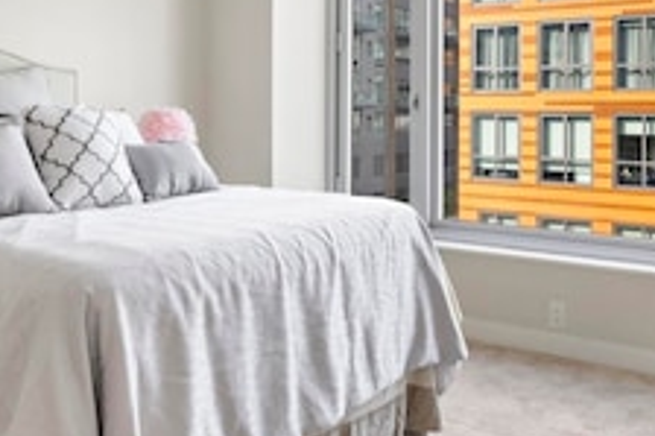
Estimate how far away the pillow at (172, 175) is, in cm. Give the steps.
Edges: (132, 173), (216, 174)
Physical span ≈ 30.5 cm
Span in pixels = √((216 - 132)² + (174 - 173)²) = 84 px
Focal length ≈ 870 px
Depth = focal length × physical span / span in pixels = 870 × 30.5 / 84 = 315.9 cm
